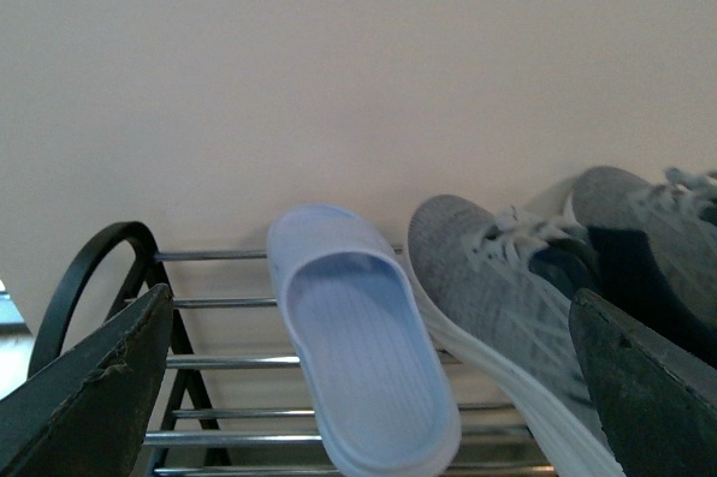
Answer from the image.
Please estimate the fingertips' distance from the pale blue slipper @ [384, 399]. 208 millimeters
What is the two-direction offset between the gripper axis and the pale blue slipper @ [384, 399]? 22 millimeters to the right / 177 millimeters down
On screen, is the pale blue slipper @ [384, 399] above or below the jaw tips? below
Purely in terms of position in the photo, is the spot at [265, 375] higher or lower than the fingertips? lower
